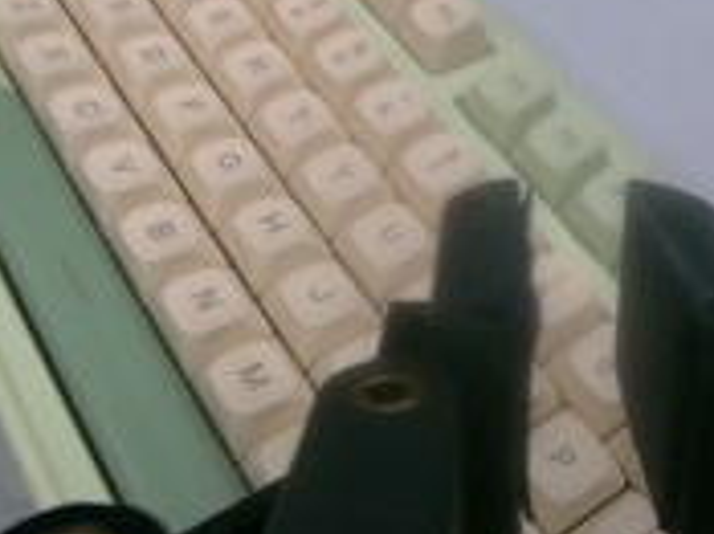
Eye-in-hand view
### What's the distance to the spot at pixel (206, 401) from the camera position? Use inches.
6.5

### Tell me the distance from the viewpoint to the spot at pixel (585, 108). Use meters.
0.202

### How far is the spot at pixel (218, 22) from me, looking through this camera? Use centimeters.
21.8

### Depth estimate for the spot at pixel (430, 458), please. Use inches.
2.6

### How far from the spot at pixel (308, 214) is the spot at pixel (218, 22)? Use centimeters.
5.9

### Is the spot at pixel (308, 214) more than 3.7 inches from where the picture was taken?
yep

